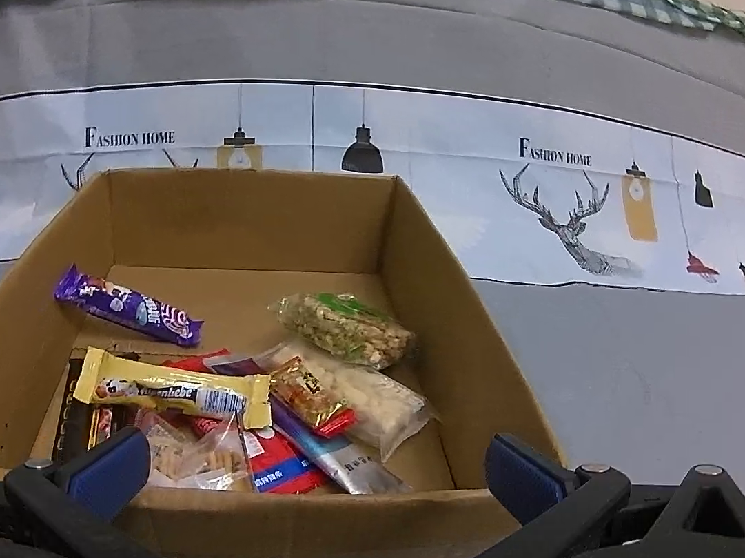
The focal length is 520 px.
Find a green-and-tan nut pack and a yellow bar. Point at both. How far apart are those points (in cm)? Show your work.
Green-and-tan nut pack: at (348, 331), depth ≈ 34.4 cm
Yellow bar: at (176, 393), depth ≈ 29.4 cm
Gap across the image ≈ 11.0 cm
Depth gap = 34.4 - 29.4 = 5.0 cm
Straight-line distance = √(gap across the image² + depth gap²) = √(11.0² + 5.0²) = 12.1 cm
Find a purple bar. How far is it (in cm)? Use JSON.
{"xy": [127, 307], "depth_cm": 36.8}
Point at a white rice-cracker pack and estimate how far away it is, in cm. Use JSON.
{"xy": [379, 404], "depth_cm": 31.3}
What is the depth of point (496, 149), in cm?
68.6
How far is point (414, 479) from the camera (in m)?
0.30
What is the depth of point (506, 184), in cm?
69.1
